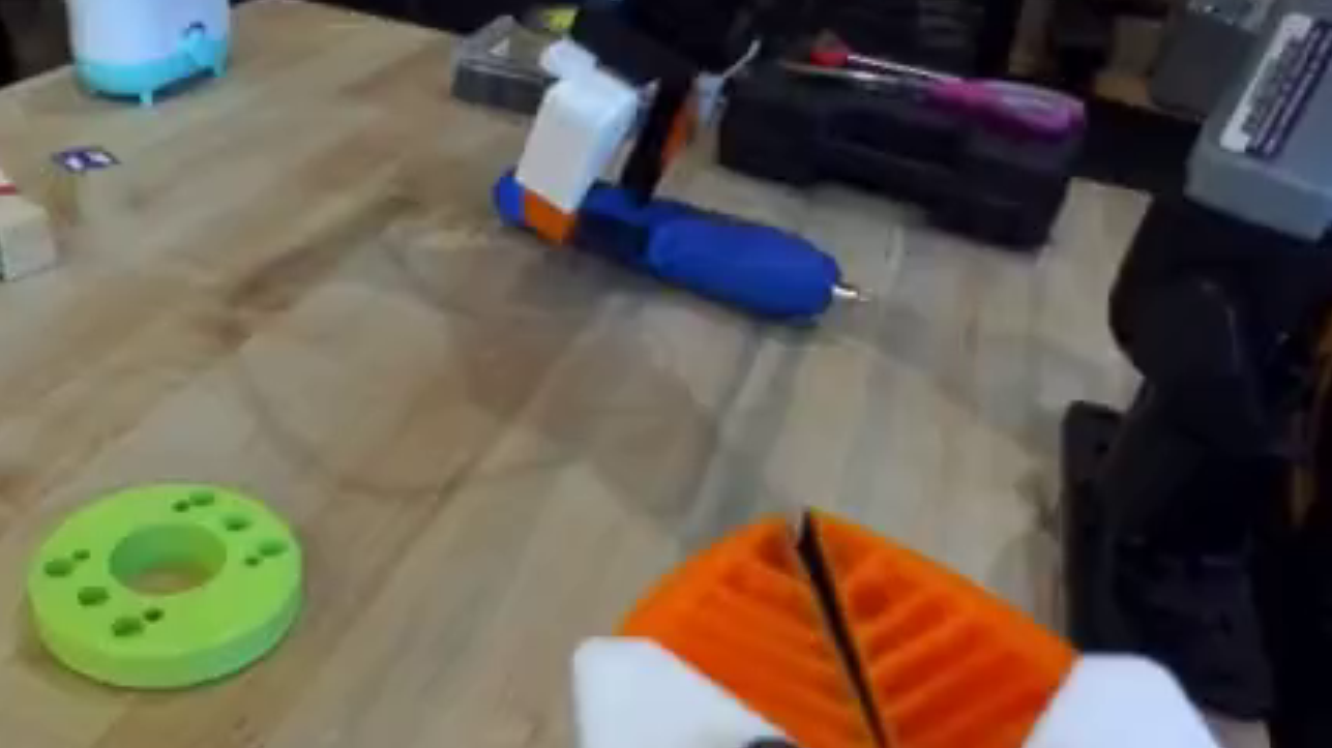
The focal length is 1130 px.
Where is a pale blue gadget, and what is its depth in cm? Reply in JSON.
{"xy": [150, 7], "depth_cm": 73.7}
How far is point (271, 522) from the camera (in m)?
0.407
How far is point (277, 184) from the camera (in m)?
0.691
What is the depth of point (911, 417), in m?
0.556
